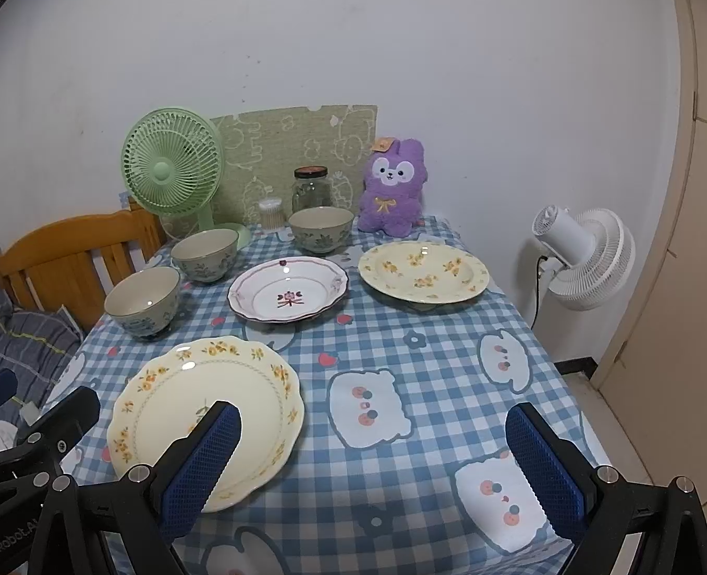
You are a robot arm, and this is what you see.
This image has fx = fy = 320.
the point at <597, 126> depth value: 65 cm
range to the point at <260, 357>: 34 cm
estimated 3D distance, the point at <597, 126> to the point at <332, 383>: 99 cm
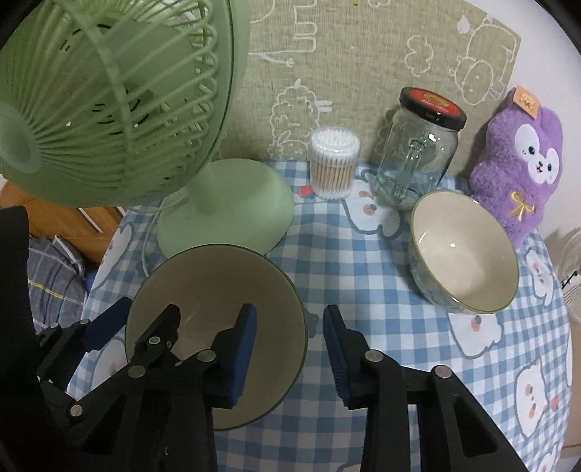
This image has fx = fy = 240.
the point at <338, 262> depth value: 23 cm
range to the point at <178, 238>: 23 cm
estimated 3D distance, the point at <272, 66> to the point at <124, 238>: 28 cm
